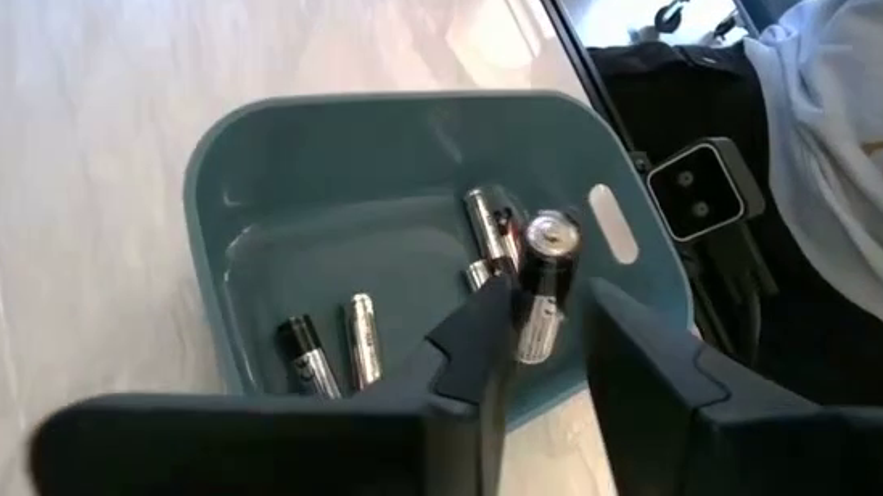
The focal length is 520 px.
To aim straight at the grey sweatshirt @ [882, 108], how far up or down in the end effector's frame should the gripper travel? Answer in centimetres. up by 0.4 cm
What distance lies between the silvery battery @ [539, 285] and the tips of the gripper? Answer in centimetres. 1.9 cm
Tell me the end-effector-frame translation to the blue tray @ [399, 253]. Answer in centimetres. left by 4.2 cm, down by 2.8 cm, forward by 8.5 cm
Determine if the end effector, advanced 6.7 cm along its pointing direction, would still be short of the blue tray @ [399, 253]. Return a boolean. true
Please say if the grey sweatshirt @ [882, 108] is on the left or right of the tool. right
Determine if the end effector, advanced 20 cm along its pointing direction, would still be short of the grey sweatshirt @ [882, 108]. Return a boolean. true
